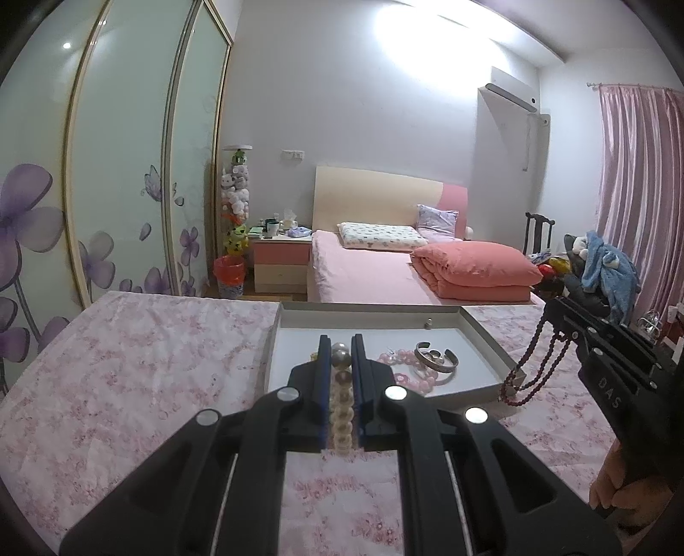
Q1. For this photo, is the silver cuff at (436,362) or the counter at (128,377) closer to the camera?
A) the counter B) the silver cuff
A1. A

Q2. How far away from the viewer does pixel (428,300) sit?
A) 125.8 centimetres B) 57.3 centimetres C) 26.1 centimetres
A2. A

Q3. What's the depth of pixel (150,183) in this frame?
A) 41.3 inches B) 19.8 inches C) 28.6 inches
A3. A

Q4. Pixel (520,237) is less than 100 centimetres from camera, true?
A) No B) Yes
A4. A

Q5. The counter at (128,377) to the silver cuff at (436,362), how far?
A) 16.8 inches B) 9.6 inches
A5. A

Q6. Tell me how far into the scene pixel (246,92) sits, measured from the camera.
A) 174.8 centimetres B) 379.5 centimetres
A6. A

